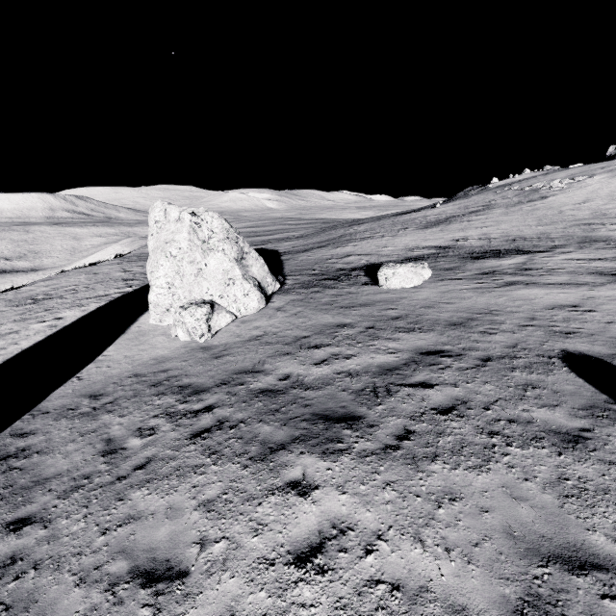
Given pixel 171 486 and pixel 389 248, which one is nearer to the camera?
pixel 171 486

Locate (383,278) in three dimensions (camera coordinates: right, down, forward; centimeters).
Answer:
(403, -157, 1644)

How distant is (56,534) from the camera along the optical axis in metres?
5.87

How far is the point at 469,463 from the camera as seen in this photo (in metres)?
5.54

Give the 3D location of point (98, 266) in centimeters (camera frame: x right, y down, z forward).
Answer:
(-2955, -591, 4347)

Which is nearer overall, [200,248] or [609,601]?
[609,601]

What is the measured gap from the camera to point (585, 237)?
22688 millimetres

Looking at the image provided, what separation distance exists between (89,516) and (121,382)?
20.3 feet

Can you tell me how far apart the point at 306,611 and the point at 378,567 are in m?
1.07

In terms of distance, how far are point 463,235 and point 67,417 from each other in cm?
3027

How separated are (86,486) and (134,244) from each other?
8165 cm

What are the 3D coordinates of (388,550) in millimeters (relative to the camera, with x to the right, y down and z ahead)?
(1137, 3423, 4355)

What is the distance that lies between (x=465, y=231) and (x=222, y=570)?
31.9m

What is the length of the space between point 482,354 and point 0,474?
13329mm

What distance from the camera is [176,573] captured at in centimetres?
464

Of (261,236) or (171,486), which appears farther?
(261,236)

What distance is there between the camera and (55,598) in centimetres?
476

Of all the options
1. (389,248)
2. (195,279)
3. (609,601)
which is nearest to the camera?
(609,601)

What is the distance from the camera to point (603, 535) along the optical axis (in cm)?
425

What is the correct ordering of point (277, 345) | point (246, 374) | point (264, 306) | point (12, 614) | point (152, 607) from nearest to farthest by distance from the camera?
point (152, 607) < point (12, 614) < point (246, 374) < point (277, 345) < point (264, 306)

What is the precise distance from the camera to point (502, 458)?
5566mm

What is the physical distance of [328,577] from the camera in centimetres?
420

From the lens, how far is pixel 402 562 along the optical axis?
4195 mm
